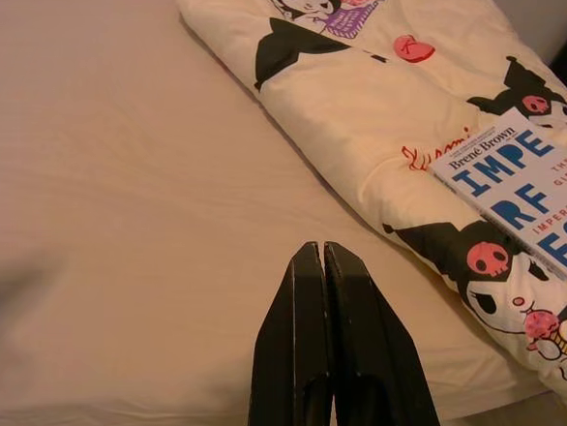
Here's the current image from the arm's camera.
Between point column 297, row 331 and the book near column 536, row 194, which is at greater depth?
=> The book near column 536, row 194
